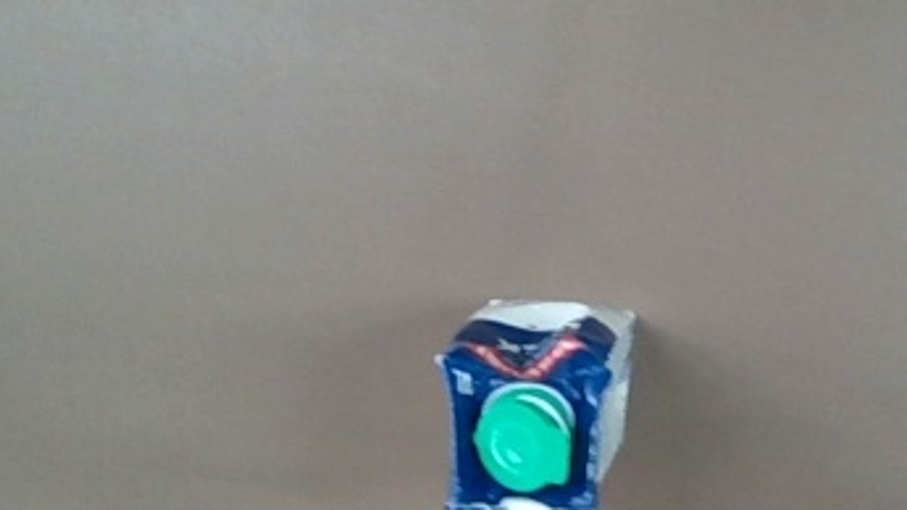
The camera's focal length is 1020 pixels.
Say the depth of the green cap.
The green cap sits about 33.1 centimetres away.

Judging by the image, how wide do you think the green cap is?
Approximately 3.3 centimetres.

